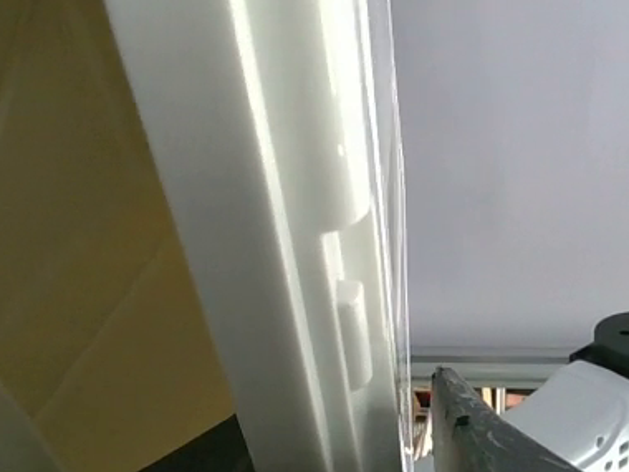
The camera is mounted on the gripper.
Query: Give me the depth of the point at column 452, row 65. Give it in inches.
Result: 17.2 in
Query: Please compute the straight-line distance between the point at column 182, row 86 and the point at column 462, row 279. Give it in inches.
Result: 21.6 in
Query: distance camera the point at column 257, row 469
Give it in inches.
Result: 3.3 in
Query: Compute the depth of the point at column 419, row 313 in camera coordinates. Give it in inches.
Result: 24.8 in
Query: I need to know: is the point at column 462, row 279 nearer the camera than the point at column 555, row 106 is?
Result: No
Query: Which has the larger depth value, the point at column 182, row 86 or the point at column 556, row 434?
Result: The point at column 556, row 434
